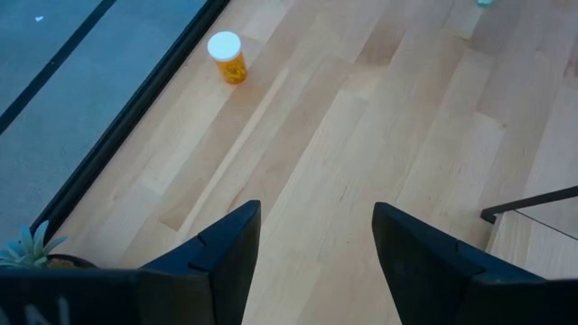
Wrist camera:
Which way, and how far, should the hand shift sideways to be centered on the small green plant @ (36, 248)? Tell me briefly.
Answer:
Estimate: 28.4 cm left.
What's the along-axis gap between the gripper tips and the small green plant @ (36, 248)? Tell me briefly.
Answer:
Something like 16.3 cm.
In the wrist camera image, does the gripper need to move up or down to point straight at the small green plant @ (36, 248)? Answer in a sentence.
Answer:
It has to go down to point at the small green plant @ (36, 248).
